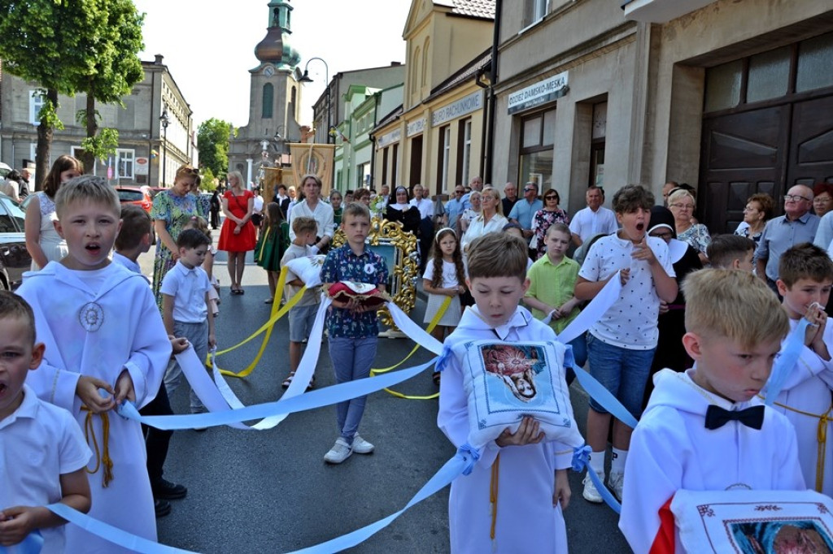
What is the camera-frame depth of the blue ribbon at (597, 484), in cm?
260.2
